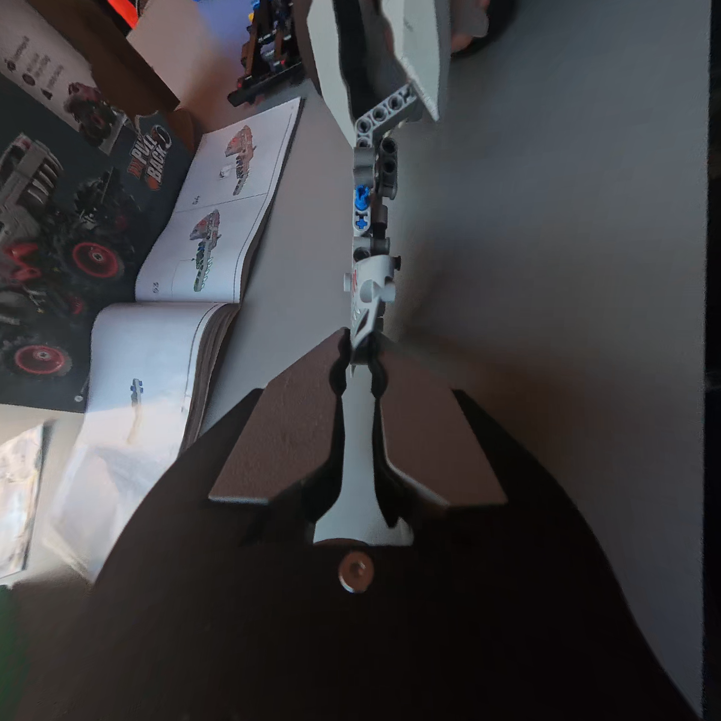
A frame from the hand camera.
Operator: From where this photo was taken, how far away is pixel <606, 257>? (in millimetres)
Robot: 134 mm
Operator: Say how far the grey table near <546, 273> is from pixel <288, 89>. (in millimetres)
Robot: 292 mm
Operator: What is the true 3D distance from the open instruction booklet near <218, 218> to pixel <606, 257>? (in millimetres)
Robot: 272 mm
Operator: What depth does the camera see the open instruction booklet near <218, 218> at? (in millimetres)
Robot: 258 mm
